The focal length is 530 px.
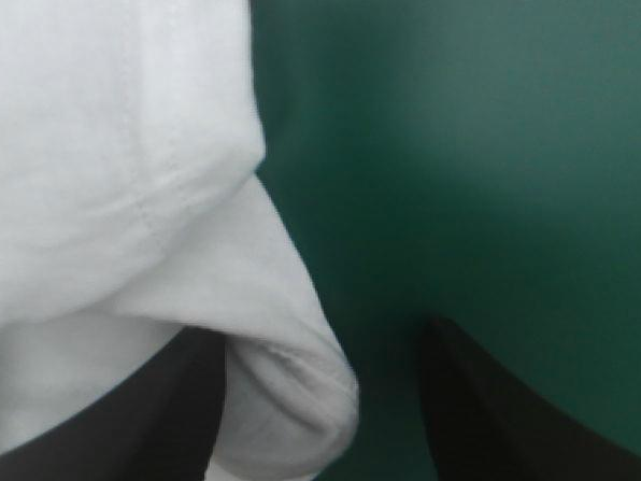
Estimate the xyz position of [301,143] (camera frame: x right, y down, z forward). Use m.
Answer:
(-0.004, -0.021, 0.114)

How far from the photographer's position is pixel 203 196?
98mm

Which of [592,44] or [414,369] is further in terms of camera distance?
[414,369]

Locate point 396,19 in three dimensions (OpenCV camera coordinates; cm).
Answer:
(1.5, -4.4, 10.4)

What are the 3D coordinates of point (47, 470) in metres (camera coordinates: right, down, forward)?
(-0.032, 0.027, 0.064)

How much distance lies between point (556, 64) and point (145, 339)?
106 mm

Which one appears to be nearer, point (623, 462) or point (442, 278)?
point (623, 462)

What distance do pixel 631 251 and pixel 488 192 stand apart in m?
0.04

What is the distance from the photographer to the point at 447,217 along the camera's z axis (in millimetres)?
119

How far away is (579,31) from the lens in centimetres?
10.4

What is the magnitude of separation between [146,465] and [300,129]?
69 mm

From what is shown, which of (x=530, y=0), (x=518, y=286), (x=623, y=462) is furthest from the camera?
(x=518, y=286)

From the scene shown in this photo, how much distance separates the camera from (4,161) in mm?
90

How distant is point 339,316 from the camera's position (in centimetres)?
12.9

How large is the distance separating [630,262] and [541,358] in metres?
0.03

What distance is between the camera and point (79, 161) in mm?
92

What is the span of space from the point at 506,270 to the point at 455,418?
0.04 metres

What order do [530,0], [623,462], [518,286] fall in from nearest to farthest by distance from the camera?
1. [623,462]
2. [530,0]
3. [518,286]

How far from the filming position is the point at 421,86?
10.9 centimetres

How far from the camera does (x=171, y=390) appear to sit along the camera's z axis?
0.288 feet

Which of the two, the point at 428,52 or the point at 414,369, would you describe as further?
the point at 414,369

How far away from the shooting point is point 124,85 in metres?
0.09

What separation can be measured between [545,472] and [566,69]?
77mm
